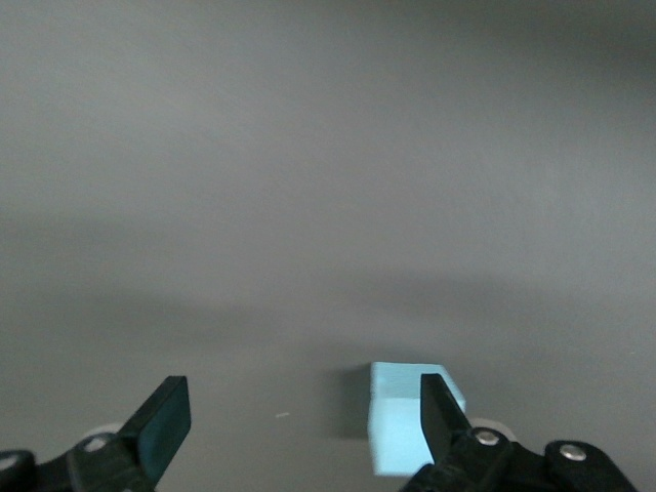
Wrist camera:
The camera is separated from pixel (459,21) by 29.4 centimeters.
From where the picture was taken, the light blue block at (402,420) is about 28.8 centimeters away.
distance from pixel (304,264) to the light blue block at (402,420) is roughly 13.8 centimeters
